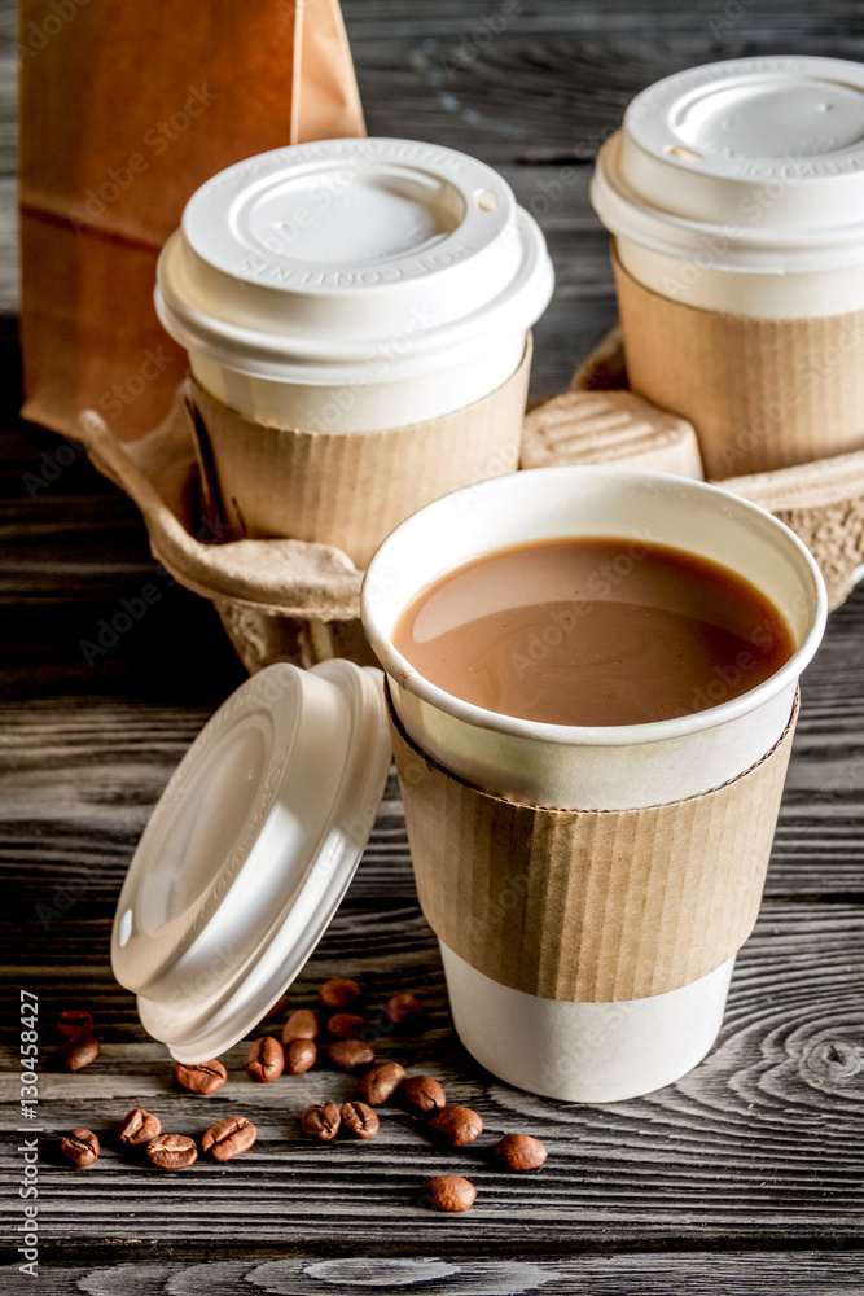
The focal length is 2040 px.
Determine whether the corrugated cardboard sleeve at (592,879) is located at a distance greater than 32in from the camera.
no

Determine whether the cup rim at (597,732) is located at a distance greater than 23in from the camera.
no

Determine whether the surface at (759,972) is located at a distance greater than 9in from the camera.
yes

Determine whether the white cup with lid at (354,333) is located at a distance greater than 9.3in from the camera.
yes

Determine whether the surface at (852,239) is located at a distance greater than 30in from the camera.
no

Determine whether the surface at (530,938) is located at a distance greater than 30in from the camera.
no

